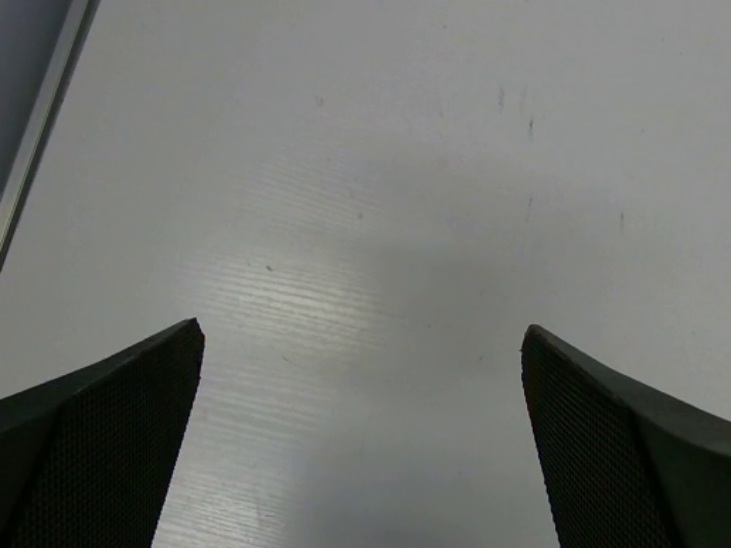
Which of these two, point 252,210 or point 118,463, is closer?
point 118,463

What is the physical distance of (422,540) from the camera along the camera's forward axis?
0.319 metres

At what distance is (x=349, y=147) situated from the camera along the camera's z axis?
0.359 m

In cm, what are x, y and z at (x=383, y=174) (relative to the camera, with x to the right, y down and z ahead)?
(1.2, -6.4, 35.8)

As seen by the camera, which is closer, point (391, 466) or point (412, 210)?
point (391, 466)

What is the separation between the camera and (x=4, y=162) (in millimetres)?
351

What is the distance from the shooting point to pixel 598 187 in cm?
36.7

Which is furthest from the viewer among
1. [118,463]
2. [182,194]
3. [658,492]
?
[182,194]

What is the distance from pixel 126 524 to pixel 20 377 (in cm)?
25.7

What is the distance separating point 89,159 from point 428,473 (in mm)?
282

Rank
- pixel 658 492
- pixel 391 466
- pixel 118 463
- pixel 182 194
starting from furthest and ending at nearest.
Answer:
pixel 182 194
pixel 391 466
pixel 118 463
pixel 658 492

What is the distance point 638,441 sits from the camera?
7.8 centimetres

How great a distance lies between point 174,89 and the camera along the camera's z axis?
14.11 inches

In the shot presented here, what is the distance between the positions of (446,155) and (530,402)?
25.2 centimetres

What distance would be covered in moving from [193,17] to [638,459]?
15.09 inches

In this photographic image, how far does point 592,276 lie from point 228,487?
25.8 cm

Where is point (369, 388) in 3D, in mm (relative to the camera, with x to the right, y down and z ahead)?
(2, 69, 333)

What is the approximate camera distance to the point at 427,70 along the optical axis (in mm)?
373

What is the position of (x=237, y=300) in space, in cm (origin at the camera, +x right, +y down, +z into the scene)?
(-7.7, 1.6, 33.7)

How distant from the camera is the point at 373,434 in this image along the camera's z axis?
1.076 feet

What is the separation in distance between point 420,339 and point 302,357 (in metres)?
0.072

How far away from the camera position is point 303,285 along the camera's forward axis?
13.43 inches
